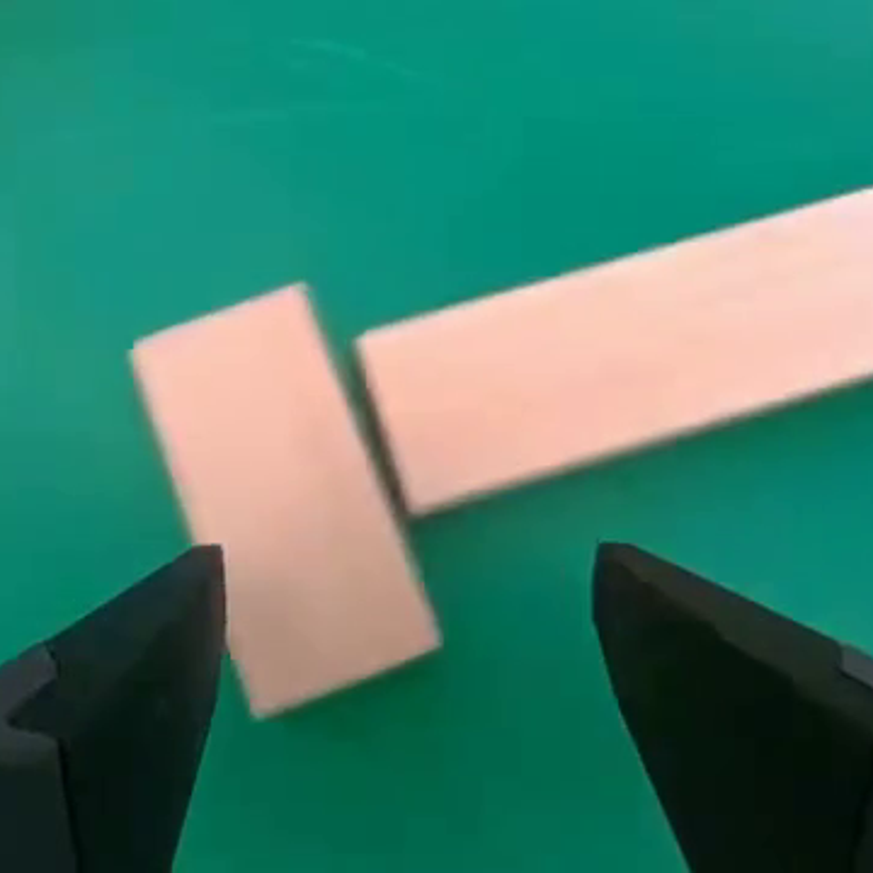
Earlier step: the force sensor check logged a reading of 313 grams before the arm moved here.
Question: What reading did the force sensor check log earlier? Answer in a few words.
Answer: 313 grams

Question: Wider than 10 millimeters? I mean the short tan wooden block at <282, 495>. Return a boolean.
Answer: True

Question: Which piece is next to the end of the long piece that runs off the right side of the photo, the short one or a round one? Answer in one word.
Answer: Short

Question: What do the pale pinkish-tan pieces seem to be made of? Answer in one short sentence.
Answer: They seem to be made of wood.

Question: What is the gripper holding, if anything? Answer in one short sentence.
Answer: The gripper isn't holding anything.

